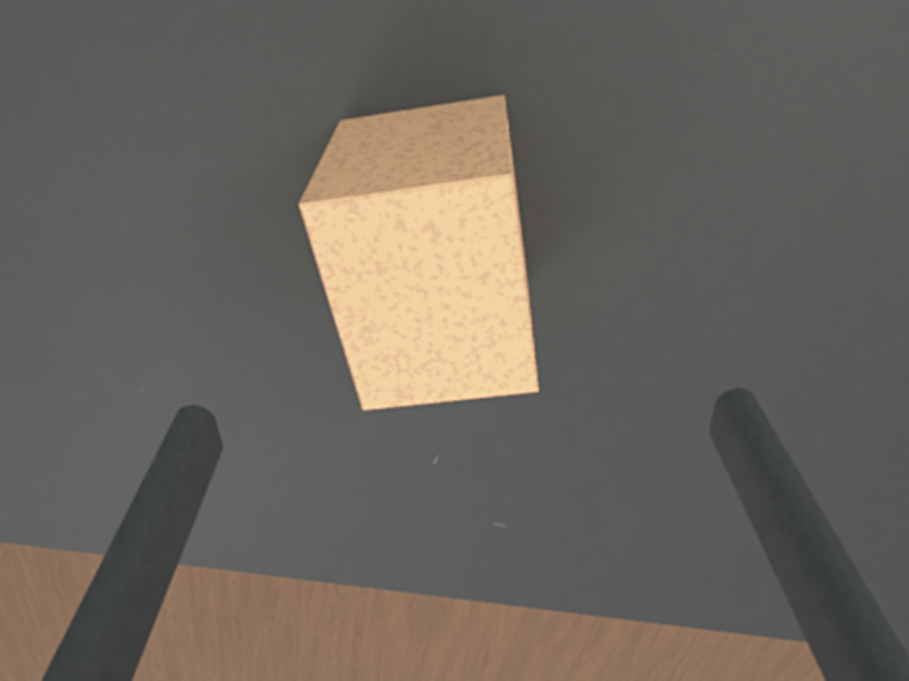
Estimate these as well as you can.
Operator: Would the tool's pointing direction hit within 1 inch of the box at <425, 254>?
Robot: Yes
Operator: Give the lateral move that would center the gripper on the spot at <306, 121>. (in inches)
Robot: Left by 2 inches
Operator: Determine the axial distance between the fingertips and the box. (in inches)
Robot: Approximately 3 inches
